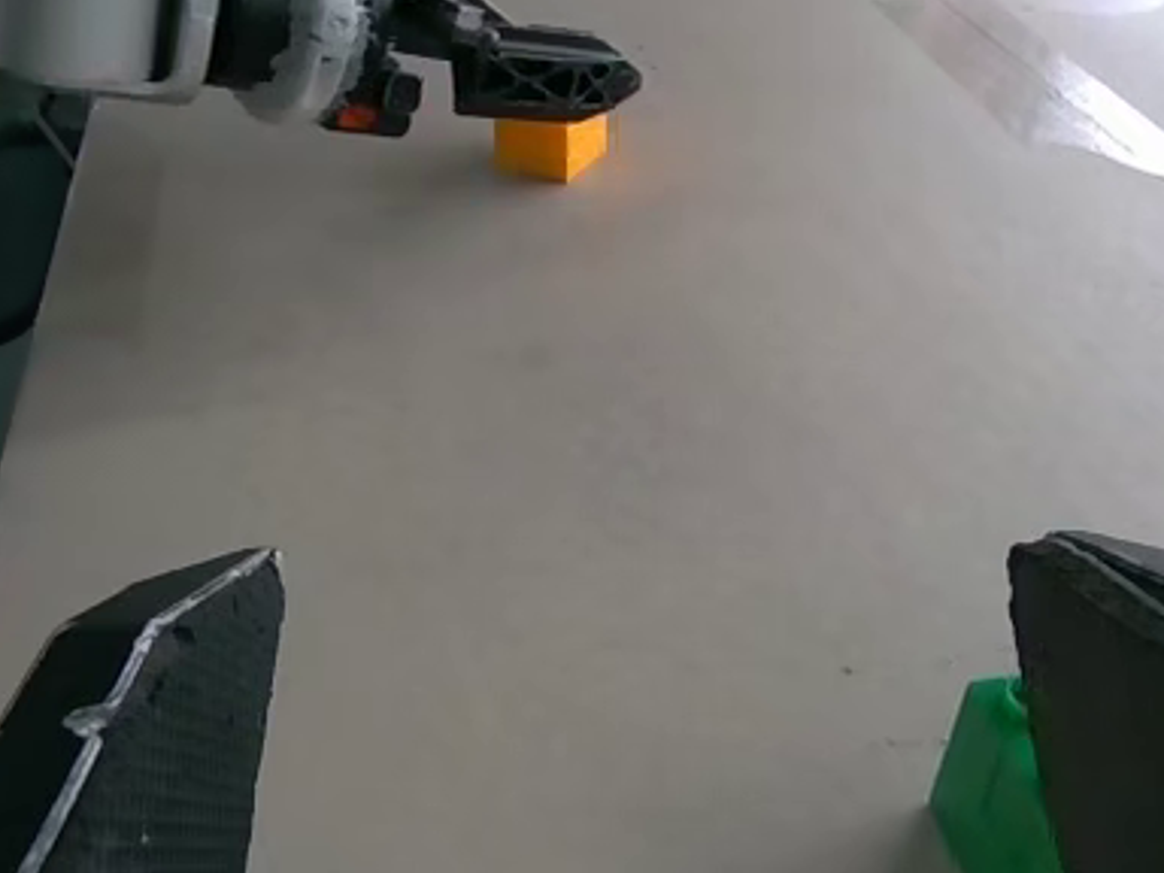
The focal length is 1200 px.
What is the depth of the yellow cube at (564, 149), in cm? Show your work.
Actual size ~ 4.0 cm
Edges: (495, 153), (607, 147)
Apparent size = sqrt((607 - 495)**2 + (153 - 147)**2) = 112 px
Distance = focal length * actual size / apparent size = 1200 * 4.0 / 112 = 42.9 cm
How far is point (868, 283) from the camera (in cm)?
36.6
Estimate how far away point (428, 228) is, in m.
0.398
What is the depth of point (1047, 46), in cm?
50.7
